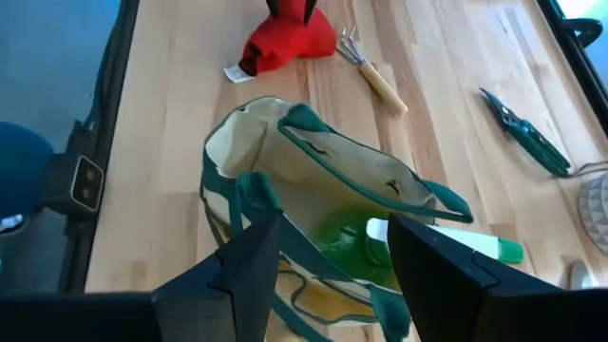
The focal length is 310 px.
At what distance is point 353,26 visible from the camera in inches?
19.16

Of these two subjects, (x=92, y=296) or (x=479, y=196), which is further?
(x=479, y=196)

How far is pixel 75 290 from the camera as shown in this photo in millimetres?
280

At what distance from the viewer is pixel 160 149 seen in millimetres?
348

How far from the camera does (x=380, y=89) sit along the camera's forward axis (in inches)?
17.31

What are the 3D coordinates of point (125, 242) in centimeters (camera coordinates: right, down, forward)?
(-18.4, 7.2, 30.3)

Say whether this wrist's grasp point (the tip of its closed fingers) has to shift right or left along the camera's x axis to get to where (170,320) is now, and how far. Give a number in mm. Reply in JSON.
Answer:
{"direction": "left", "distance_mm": 27}

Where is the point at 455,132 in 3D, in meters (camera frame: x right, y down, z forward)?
(0.213, -0.056, 0.445)

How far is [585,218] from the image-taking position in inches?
16.68

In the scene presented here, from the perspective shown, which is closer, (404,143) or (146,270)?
(146,270)

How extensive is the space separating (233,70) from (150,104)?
112mm

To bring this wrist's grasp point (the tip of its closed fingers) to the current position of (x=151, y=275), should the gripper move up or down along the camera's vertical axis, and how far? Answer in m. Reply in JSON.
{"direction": "down", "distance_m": 0.084}

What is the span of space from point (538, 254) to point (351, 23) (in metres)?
0.426

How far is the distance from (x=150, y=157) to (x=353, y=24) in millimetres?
363

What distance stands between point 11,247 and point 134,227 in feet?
0.355

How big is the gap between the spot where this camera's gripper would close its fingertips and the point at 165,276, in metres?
0.258

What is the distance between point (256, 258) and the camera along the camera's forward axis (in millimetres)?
73

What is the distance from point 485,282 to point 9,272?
1.279ft

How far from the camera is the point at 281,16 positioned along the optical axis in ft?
1.245

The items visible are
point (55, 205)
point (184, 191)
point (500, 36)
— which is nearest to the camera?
point (55, 205)

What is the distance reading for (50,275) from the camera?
28.2 cm

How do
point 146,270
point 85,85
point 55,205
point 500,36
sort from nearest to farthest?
point 55,205 < point 146,270 < point 85,85 < point 500,36

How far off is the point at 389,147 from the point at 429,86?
0.452 feet

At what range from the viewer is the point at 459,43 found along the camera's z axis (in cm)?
52.2

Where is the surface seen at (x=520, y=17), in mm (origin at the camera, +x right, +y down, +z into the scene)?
(407, -297, 586)

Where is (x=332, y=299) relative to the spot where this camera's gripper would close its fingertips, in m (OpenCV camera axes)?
(0.005, 0.073, 0.107)

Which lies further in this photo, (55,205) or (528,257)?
(528,257)
